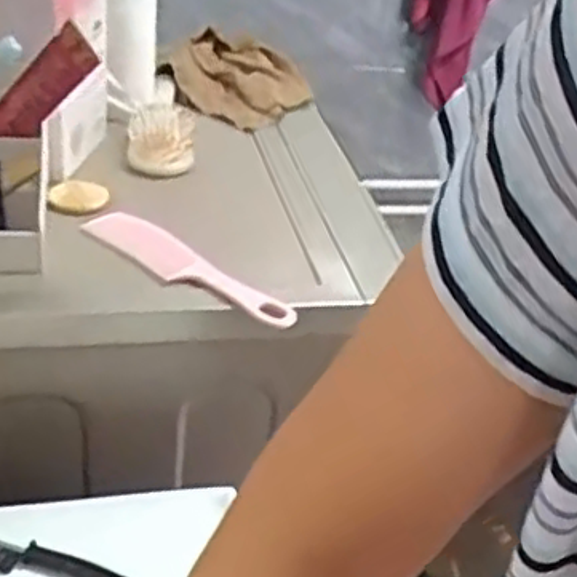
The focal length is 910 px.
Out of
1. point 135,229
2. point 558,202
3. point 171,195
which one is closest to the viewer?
point 558,202

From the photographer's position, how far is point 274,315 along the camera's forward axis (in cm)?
69.8

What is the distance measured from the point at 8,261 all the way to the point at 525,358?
50.8 centimetres

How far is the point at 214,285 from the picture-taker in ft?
2.341

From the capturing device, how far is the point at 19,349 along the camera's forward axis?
679 mm

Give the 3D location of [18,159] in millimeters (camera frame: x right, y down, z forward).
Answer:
(-209, -100, 721)

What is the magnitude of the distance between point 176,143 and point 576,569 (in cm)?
66.1

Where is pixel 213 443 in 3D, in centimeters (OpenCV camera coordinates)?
(-6.4, 13.2, 77.2)

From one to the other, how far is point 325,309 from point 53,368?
8.43 inches

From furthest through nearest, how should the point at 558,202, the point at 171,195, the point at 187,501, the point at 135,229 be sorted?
the point at 171,195 → the point at 135,229 → the point at 187,501 → the point at 558,202

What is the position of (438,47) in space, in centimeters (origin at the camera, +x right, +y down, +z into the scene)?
(33.7, -53.9, 207.1)

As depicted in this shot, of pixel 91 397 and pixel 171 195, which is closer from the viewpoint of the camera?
pixel 91 397

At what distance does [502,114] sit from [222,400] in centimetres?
51.0

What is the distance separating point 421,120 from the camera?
2198 millimetres

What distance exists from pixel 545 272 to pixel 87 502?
1.596 ft

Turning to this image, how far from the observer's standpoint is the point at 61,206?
0.779m

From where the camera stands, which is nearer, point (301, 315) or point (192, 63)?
point (301, 315)

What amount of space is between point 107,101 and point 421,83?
135.4cm

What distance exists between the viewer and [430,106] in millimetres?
2222

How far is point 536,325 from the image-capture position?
27.4 cm

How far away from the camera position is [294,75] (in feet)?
3.525

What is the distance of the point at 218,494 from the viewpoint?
67.8cm

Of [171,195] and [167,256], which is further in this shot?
[171,195]
